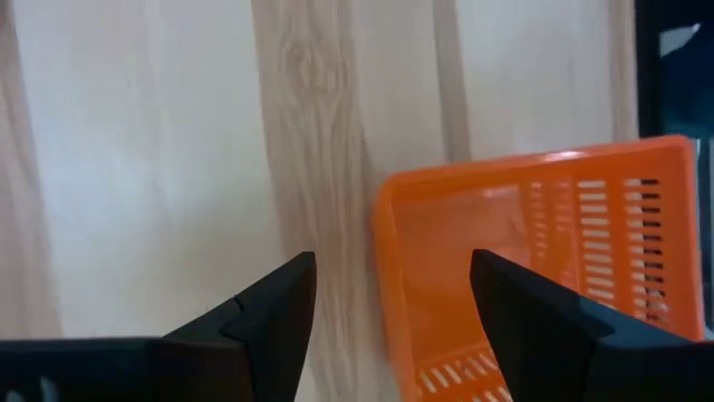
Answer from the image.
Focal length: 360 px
**Question:** For alignment with the orange basket at [549, 208], would you move the gripper left or right?
(1) left
(2) right
**Answer:** (2)

**Question:** How far forward, along the gripper's axis, is the orange basket at [549, 208] from the tips of the jaws?
(1) 0.18 m
(2) 0.11 m
**Answer:** (2)

